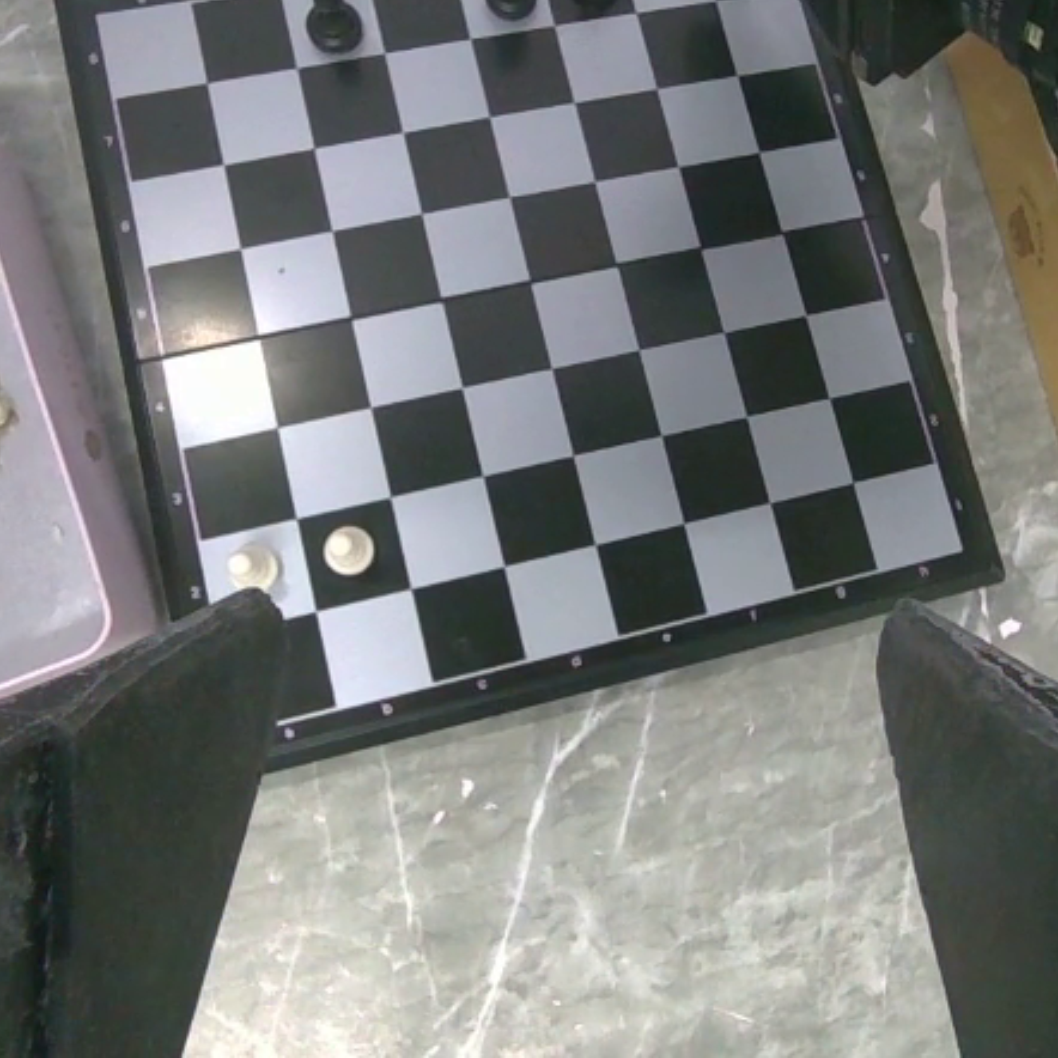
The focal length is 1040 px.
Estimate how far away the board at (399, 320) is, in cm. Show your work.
True span ≈ 27.8 cm
Endpoints: (133, 388), (887, 197)
Span in pixels = √((887 − 133)² + (388 − 197)²) = 778 px
Depth = focal length × true span / span in pixels = 1040 × 27.8 / 778 = 37.2 cm
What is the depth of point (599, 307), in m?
0.37
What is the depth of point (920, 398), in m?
0.38
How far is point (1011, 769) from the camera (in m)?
0.10
